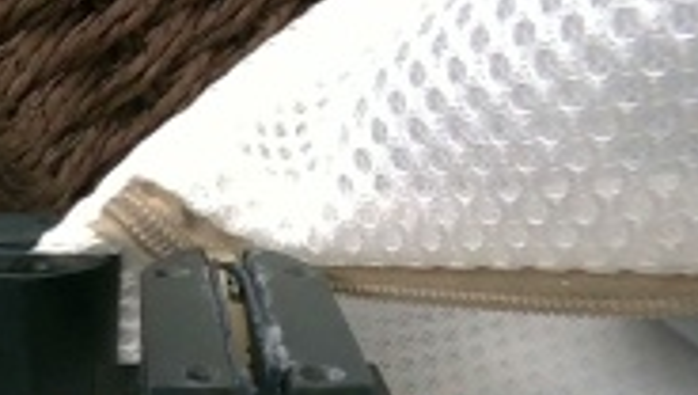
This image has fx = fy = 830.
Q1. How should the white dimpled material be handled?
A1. Gently, without pulling hard or tearing it

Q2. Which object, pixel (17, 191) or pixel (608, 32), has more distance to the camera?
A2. pixel (17, 191)

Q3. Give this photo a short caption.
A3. Gripper at a white textured item's tan edging

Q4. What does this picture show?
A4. A dark gripper is at the tan ribbed edging of a white, dimpled sheet-like item, with a brown woven surface in the upper left corner.

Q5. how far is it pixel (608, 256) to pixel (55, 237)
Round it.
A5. 0.07 meters

